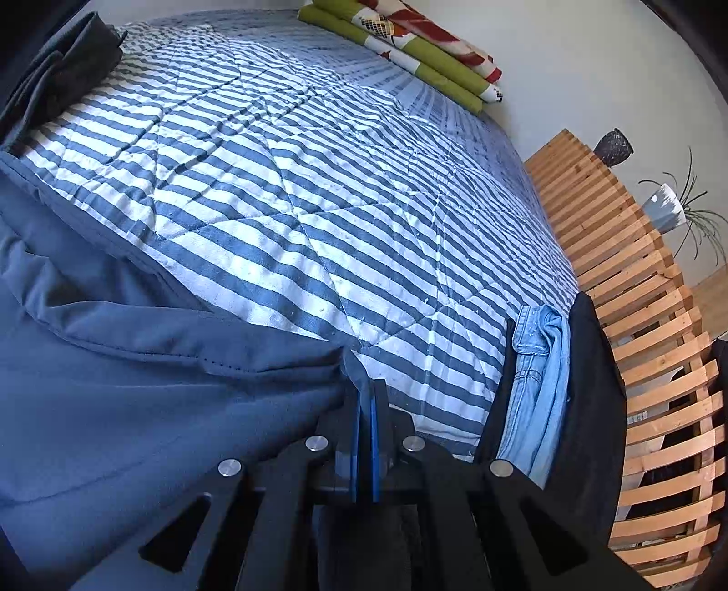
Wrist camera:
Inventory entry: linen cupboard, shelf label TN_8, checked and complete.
<question>Estimate depth: the striped bed near x=318, y=191. Give it in mm.</question>
<answer>206 millimetres</answer>
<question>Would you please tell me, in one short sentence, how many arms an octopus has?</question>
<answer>An octopus has eight arms.</answer>
<question>Find the depth of the surface at x=417, y=484. Give it in mm.</question>
<answer>66 millimetres</answer>
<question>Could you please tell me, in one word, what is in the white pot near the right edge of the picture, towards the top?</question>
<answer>Plant</answer>
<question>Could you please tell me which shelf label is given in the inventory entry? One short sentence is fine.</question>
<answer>The shelf label is TN_8.</answer>
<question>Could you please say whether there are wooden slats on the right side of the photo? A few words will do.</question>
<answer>Yes, there are wooden slats.</answer>
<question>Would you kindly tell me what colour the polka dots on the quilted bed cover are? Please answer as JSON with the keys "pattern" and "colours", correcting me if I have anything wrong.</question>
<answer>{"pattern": "stripes, not polka dots", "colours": ["blue", "white"]}</answer>
<question>Compute the depth of the surface at x=543, y=458 in camera coordinates. Give it in mm.</question>
<answer>145 millimetres</answer>
<question>camera to the surface at x=219, y=300 distance pls
Give it in mm.</question>
<answer>138 millimetres</answer>
